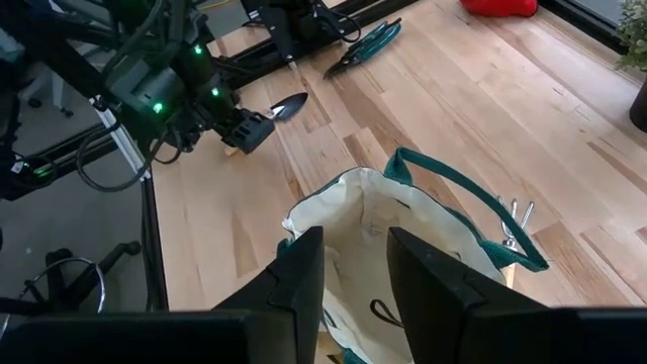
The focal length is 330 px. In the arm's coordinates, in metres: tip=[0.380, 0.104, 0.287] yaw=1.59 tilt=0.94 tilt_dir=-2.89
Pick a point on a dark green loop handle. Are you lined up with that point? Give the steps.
Dark green loop handle: pixel (503, 256)
Where the gripper would land if lowered vertically: (421, 337)
Gap right in the image ~ 0.074 m
Gap up in the image ~ 0.039 m
Image right, in the arm's axes = (cos(yaw), sin(yaw)) = (cos(1.59), sin(1.59)) = (-0.019, 1.000)
Image up, in the arm's axes = (-sin(yaw), cos(yaw)) = (-1.000, -0.019)
Move = gap right * image right + gap up * image up = 0.074 * (-0.019, 1.000) + 0.039 * (-1.000, -0.019) = (-0.040, 0.073) m
New position = tip + move = (0.380, 0.104) + (-0.040, 0.073) = (0.340, 0.177) m
Length of the move = sqrt((-0.040)**2 + 0.073**2) = 0.083 m
Lined up (within 0.02 m)? 0.083 >= 0.02, so no
